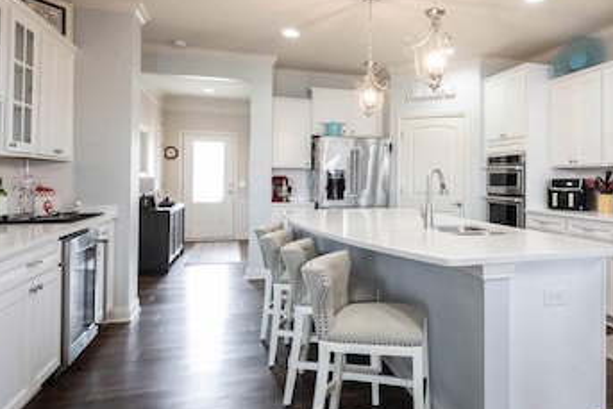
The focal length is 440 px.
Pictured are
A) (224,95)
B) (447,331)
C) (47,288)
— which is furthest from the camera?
(224,95)

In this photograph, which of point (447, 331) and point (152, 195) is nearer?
point (447, 331)

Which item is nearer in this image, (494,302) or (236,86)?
(494,302)

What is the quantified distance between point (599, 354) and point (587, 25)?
129 inches

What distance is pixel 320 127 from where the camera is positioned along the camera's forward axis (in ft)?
18.5

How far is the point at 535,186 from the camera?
413cm

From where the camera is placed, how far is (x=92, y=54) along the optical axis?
3988 millimetres

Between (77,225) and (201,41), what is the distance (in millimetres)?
2595

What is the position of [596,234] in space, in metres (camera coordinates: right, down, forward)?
(2.36, 0.26, 3.23)

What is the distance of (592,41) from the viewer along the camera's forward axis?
3755 mm

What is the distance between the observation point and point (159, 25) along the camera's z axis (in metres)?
4.48

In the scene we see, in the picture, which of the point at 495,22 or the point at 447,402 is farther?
the point at 495,22

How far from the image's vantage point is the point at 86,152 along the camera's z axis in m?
4.07

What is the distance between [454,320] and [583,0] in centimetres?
291

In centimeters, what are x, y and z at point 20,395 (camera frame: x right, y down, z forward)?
(-132, 90, 257)

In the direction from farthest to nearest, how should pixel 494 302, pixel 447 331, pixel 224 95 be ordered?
1. pixel 224 95
2. pixel 447 331
3. pixel 494 302

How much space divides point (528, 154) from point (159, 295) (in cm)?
397

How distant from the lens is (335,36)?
4420 millimetres

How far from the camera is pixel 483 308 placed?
1685 mm

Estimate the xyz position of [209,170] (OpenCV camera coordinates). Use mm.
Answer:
(-1646, -668, 8697)

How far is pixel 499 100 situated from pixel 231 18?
2.86 metres

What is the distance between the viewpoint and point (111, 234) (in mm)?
4066

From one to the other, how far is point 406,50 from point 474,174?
5.33 feet
